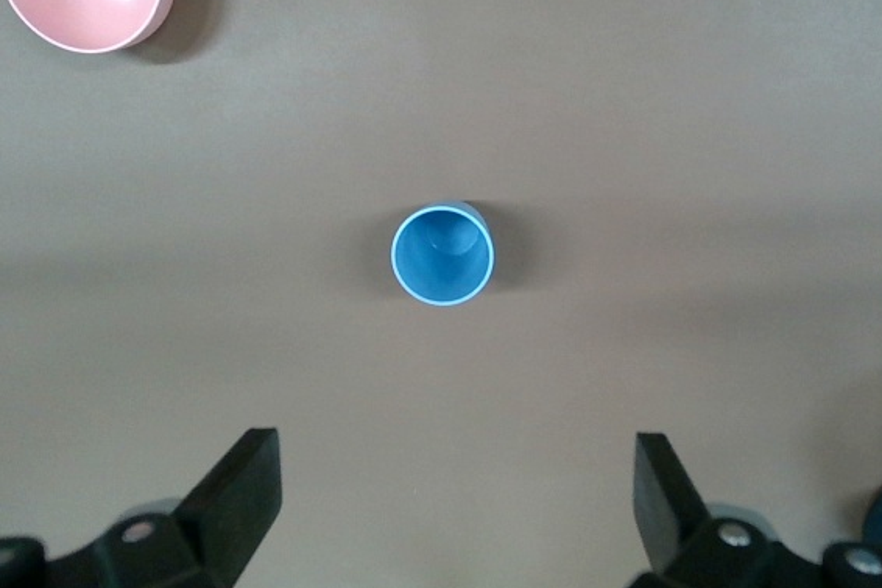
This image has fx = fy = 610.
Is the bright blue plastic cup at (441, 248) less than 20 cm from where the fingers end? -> No.
